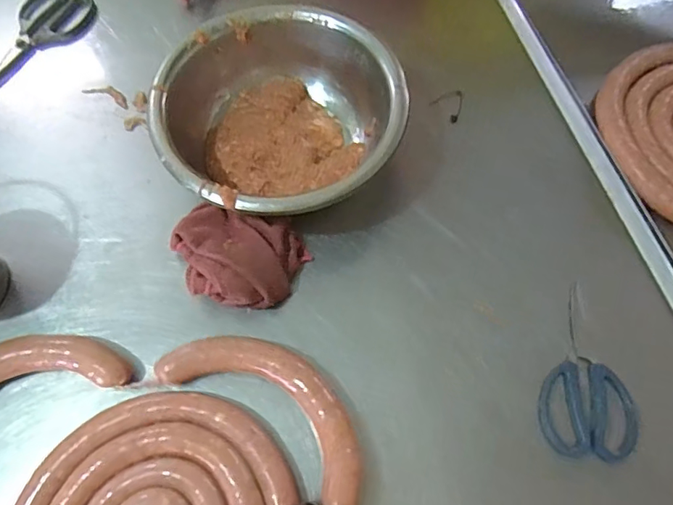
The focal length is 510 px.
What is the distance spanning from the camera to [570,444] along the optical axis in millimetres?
525

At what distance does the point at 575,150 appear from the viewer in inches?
25.53

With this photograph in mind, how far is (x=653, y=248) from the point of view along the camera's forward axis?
0.592 m

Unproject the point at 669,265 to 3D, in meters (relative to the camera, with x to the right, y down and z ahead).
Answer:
(0.384, 0.015, 0.584)

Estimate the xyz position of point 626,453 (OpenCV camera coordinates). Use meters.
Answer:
(0.299, 0.208, 0.523)

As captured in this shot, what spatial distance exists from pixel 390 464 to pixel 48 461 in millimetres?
339

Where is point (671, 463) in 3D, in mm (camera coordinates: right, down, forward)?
(351, 221, 530)

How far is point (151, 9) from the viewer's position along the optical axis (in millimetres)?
918

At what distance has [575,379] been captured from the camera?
1.799 feet

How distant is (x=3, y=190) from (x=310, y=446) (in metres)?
0.500

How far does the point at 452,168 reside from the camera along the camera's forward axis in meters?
0.651

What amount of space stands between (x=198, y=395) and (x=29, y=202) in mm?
347

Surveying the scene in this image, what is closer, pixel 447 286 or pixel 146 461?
pixel 146 461

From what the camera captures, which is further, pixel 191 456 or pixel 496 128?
pixel 496 128

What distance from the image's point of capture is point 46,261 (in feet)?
2.013

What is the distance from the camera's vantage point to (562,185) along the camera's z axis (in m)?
0.631

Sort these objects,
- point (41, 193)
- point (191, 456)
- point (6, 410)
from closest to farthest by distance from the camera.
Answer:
point (191, 456), point (6, 410), point (41, 193)

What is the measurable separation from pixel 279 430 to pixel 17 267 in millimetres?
373

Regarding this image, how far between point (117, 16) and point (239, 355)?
0.699m

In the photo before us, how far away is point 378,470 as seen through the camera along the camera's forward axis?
516 millimetres

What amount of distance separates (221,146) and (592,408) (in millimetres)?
527

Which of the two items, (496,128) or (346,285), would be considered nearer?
(346,285)

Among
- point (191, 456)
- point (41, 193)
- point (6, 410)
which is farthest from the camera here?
point (41, 193)
